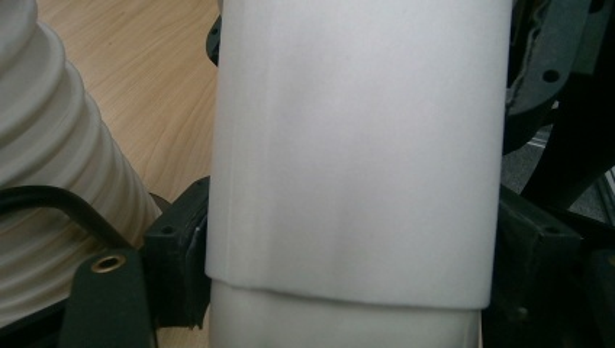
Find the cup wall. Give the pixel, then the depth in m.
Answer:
(356, 145), 0.058 m

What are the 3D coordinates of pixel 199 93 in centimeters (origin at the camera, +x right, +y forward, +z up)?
(-10.3, 30.0, 7.7)

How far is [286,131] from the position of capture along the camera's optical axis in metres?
0.060

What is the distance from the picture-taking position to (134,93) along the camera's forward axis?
29.3cm

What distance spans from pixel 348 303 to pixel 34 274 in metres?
0.113

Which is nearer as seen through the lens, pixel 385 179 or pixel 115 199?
pixel 385 179

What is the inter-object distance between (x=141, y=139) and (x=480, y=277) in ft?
0.878

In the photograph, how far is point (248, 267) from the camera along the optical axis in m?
0.063

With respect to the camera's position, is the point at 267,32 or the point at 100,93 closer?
the point at 267,32

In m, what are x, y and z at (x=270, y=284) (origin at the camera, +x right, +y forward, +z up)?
(-0.007, 0.061, -0.021)

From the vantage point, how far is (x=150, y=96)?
29.2 cm

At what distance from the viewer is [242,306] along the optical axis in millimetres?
64

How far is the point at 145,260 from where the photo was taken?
0.222 feet

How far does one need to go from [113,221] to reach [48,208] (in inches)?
1.27

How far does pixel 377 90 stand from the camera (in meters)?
0.058

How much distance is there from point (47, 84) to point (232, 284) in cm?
7.9

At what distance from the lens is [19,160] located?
0.085 meters

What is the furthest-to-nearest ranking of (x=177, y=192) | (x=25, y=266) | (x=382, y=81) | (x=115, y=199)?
(x=177, y=192), (x=115, y=199), (x=25, y=266), (x=382, y=81)
